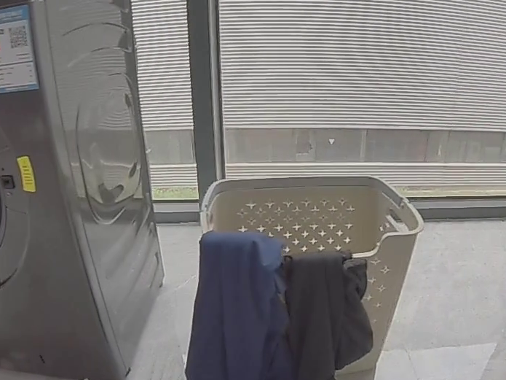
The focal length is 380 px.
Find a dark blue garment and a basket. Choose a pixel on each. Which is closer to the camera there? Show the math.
Dark blue garment: pixel (236, 358), depth ≈ 59.2 cm
Basket: pixel (363, 218), depth ≈ 82.4 cm
Compare the depths: 59.2 < 82.4
Closer: dark blue garment
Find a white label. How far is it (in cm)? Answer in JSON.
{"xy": [9, 28], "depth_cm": 40.8}
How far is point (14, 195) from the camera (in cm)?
51.9
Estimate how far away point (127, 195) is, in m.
0.75
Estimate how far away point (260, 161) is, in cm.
133.7
